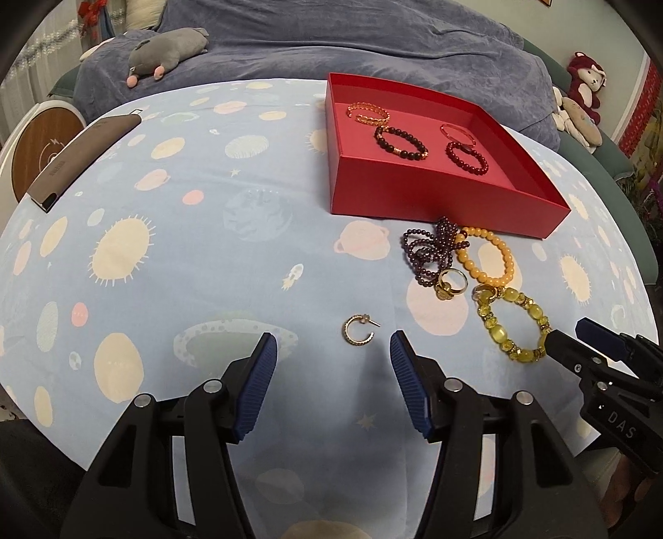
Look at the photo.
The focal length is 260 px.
Q: Find the depth of the planet-print blue tablecloth @ (174, 257).
A: About 152 millimetres
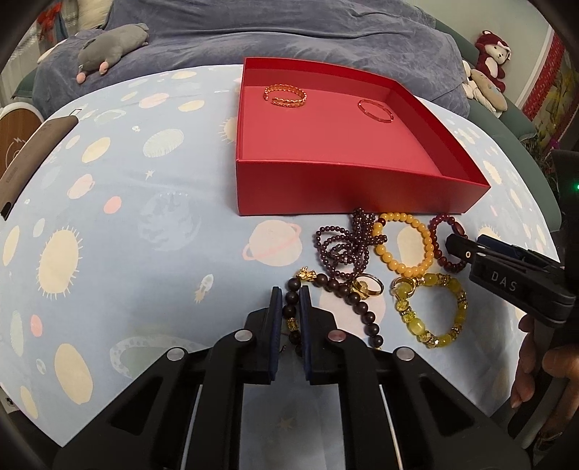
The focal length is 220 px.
Q: Find the depth of the surface at (344, 154).
A: About 205 millimetres
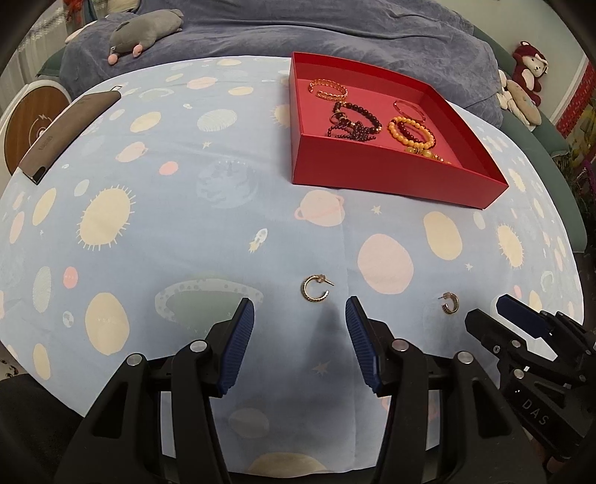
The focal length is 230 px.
Q: Find the depth of the red cardboard tray @ (391, 175).
A: About 171 millimetres
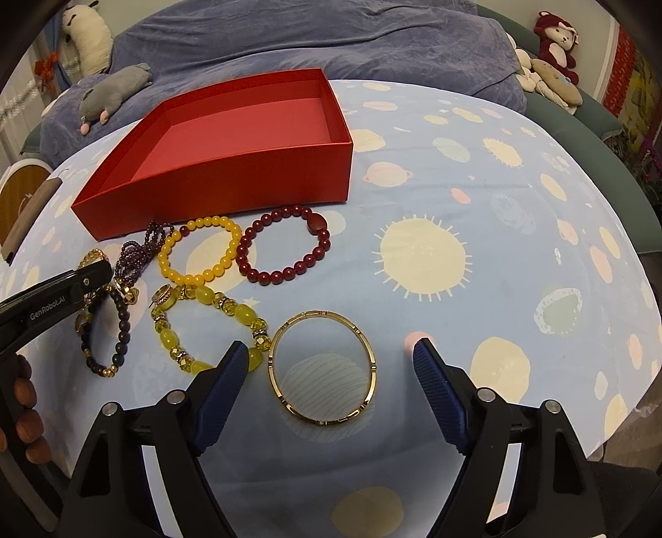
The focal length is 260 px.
Q: Find the depth of the surface at (483, 220).
A: About 180 millimetres
